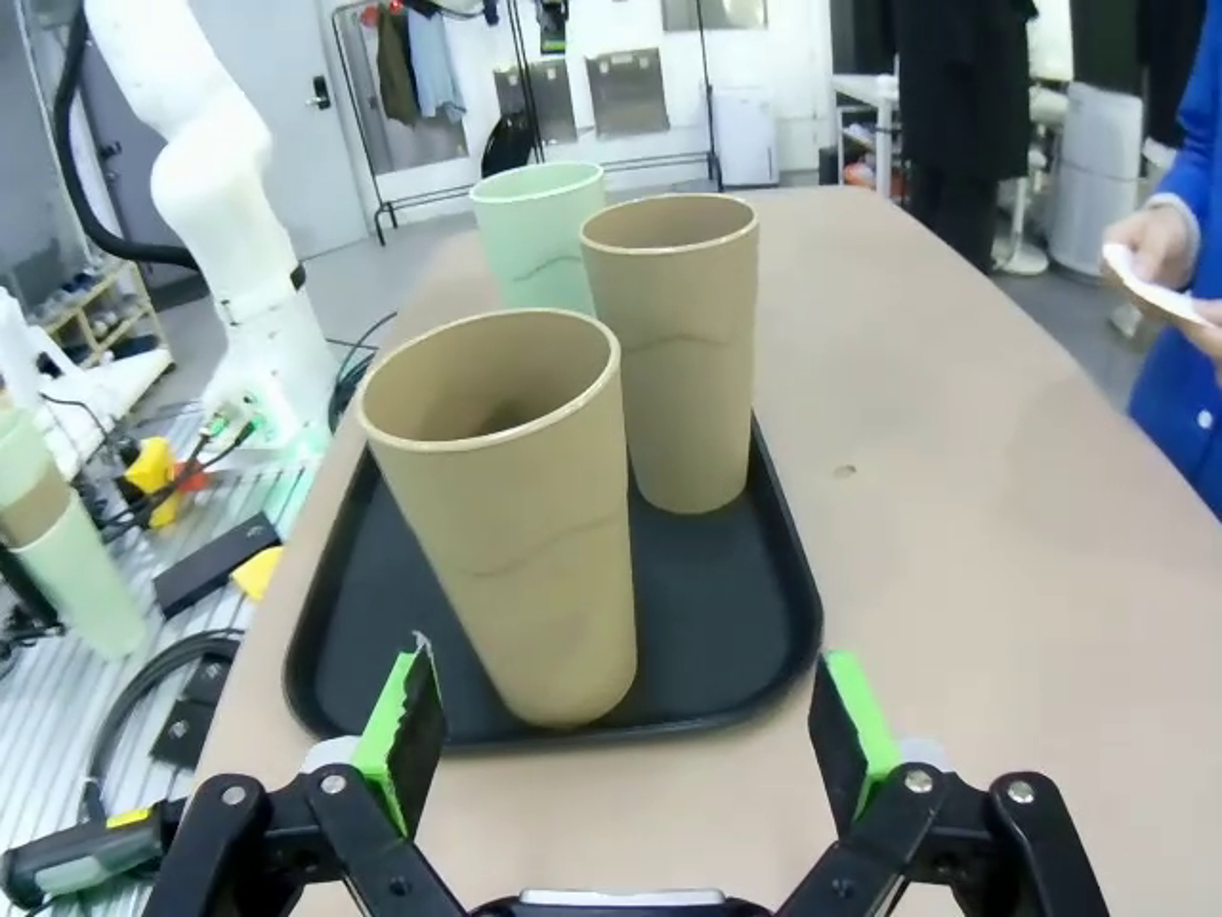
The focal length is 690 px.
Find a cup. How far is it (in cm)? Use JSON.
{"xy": [673, 258], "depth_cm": 27.8}
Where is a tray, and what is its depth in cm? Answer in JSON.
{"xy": [728, 597], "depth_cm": 32.9}
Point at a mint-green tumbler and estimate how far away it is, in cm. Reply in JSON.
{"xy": [531, 209], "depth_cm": 38.1}
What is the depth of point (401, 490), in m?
0.202
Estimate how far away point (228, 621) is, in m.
0.552
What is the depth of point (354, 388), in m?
0.774
